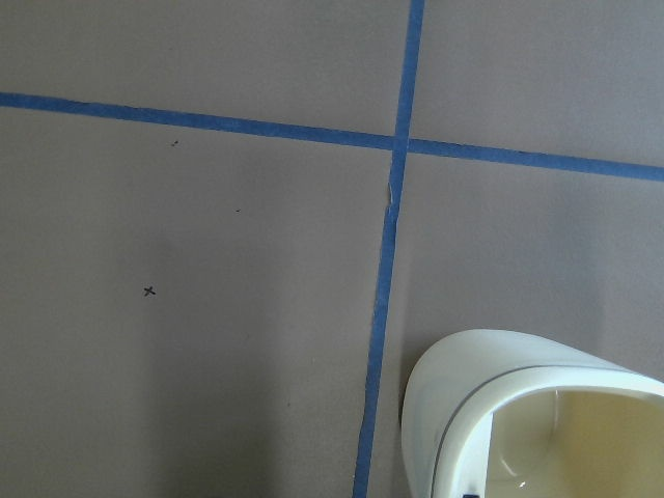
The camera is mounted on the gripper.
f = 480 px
The z-distance from the camera to the point at 292,71 is 341 mm.
From the point at 292,71 to the point at 142,211 it is 146 mm.
The estimated distance from the point at 316,29 to the bowl at 529,416 is 317 mm.
The bowl at 529,416 has a depth from the camera of 346 mm.
From the lens, the point at 548,427 is about 347 mm away.
The point at 142,211 has a depth from the camera of 342 mm.
The point at 316,29 sits 341 mm from the camera.
